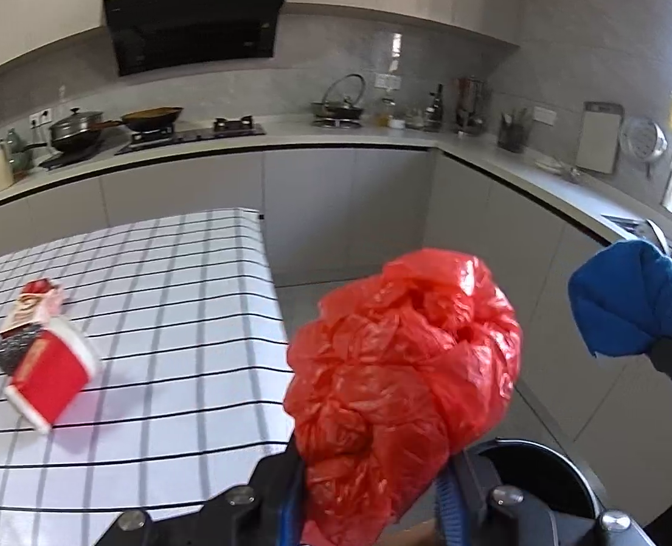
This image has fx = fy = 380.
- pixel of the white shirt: No white shirt visible.
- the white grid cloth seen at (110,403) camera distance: 25.1 cm.
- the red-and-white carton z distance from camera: 21.8 cm.
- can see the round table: NO.
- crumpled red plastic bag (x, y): (405,366)
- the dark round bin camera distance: 43.9 cm.
